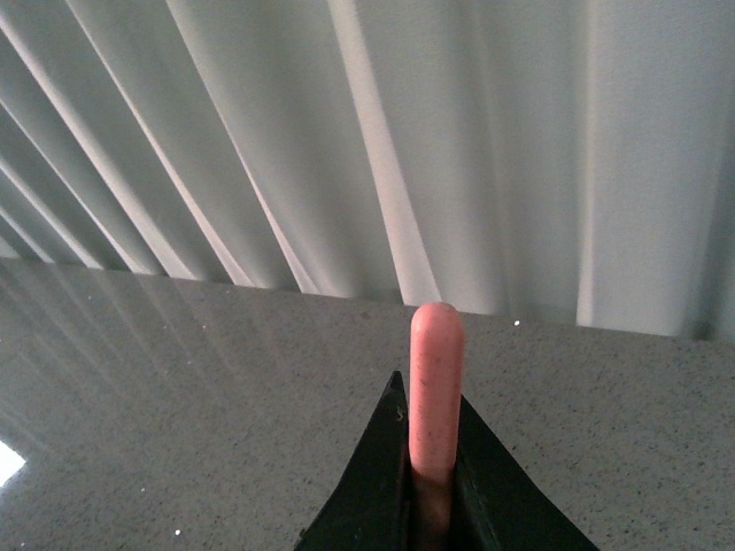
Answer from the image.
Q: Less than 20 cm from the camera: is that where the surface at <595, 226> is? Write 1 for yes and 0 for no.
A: 0
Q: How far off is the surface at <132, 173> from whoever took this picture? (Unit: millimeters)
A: 613 mm
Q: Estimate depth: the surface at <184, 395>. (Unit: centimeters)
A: 53.0 cm
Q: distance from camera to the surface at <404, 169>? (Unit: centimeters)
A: 39.8 cm
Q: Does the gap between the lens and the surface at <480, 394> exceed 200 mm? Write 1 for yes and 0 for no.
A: 1
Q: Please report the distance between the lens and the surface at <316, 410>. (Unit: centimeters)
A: 45.5 cm
